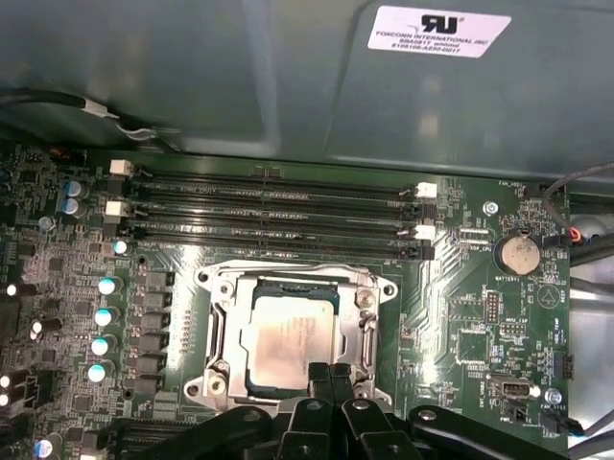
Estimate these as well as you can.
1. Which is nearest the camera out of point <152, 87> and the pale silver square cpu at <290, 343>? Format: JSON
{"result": "point <152, 87>"}
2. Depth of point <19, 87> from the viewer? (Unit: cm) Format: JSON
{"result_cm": 13.8}
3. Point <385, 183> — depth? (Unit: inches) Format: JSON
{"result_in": 7.7}
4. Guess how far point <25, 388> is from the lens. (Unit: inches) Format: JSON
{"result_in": 7.1}
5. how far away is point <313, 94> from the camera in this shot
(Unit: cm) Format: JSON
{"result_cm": 12.8}
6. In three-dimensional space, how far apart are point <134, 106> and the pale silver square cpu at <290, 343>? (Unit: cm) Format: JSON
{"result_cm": 12.5}
